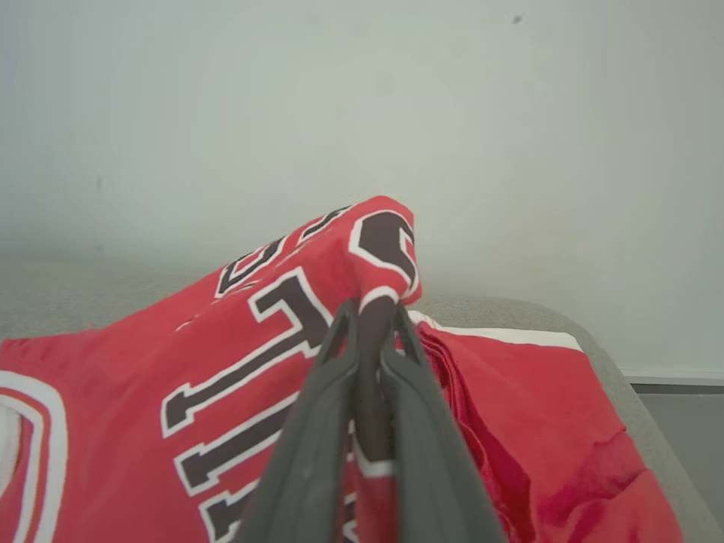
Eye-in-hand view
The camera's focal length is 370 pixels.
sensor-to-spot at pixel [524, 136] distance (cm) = 38.0
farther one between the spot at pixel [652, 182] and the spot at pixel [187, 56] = spot at pixel [652, 182]
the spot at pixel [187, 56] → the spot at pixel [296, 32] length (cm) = 9.5
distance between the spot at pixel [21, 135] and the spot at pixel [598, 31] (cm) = 54.3
